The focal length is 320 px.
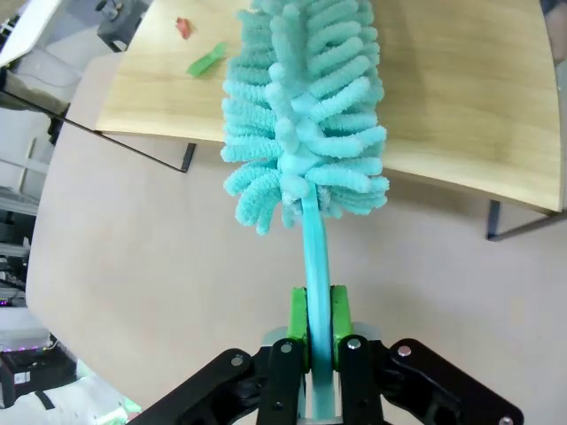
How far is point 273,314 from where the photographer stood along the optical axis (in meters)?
0.35

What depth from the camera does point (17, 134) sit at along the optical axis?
2.09 metres

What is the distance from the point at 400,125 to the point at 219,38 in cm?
15.8

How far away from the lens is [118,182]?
0.47 metres

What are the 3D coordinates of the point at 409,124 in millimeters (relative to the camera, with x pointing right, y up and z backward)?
(78, 56, -172)

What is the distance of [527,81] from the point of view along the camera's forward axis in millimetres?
143

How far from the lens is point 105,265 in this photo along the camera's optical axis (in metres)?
0.46

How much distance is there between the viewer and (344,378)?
3.46 inches

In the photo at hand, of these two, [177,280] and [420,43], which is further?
[177,280]

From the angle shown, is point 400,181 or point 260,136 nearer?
point 260,136

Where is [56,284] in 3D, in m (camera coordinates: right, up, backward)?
(-0.419, -0.122, -0.506)

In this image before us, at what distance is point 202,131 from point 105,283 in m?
0.36

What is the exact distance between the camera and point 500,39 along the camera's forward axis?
0.496ft

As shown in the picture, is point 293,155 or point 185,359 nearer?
point 293,155

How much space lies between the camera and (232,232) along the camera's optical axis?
1.251 ft

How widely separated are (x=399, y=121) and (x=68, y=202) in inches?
22.57

